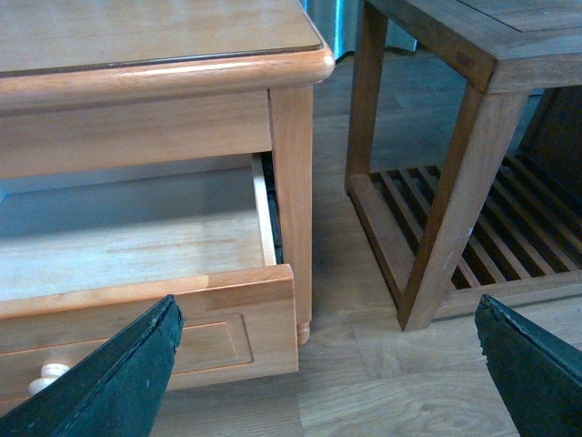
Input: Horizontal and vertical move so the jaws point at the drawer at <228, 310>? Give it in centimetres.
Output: left: 5.2 cm and down: 10.8 cm
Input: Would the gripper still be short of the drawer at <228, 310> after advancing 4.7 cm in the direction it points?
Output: yes
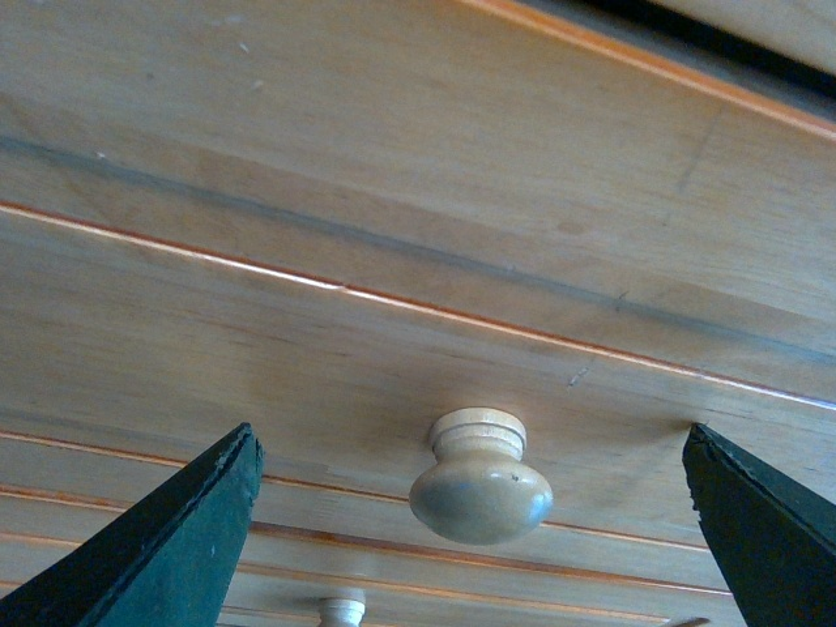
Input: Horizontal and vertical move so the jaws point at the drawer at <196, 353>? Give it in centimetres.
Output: left: 4.5 cm and up: 2.1 cm
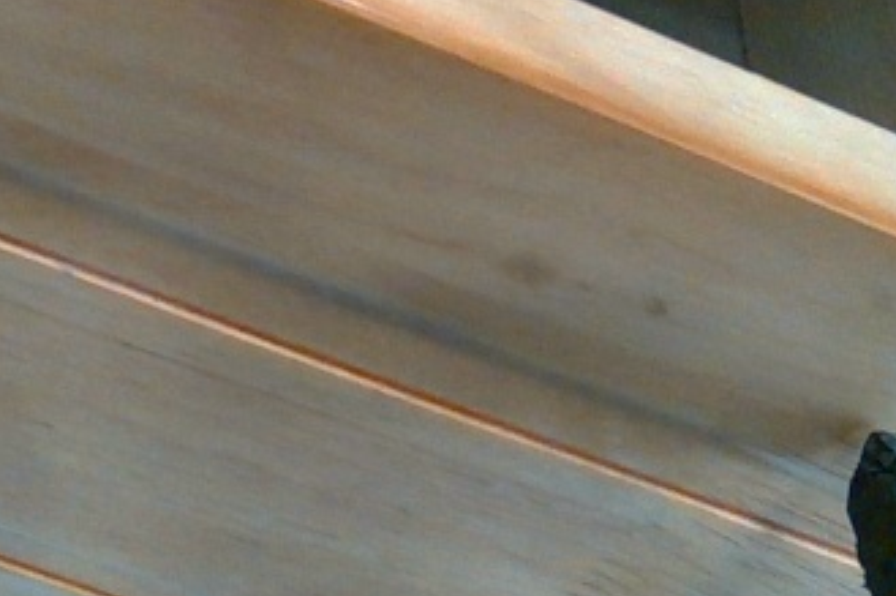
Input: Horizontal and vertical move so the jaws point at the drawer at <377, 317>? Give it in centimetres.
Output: left: 0.0 cm and up: 1.3 cm
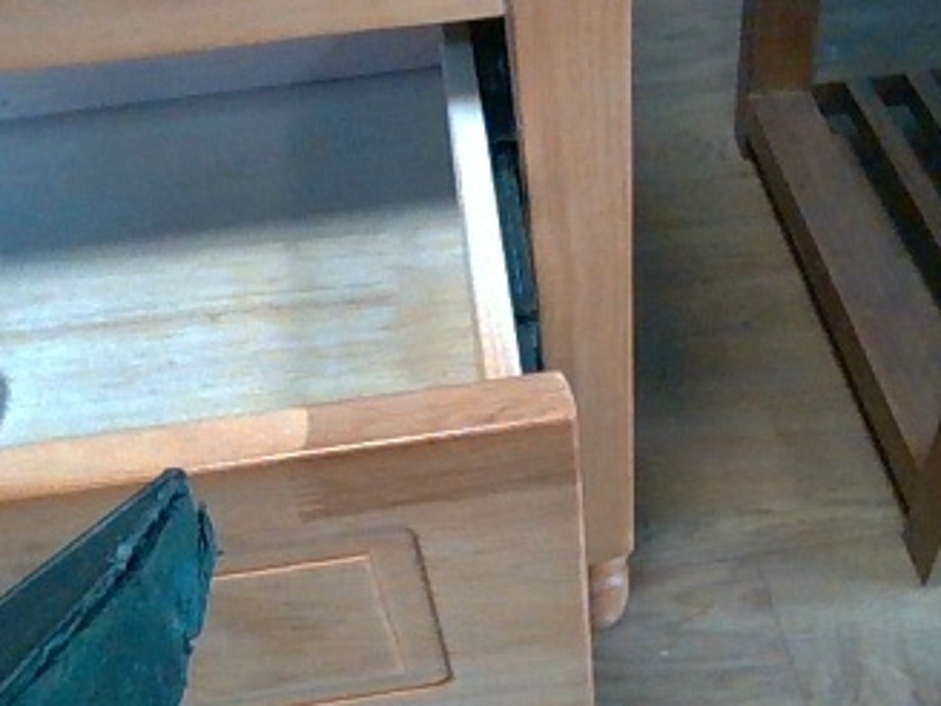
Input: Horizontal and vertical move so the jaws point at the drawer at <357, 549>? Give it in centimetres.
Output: left: 5.3 cm and down: 12.0 cm
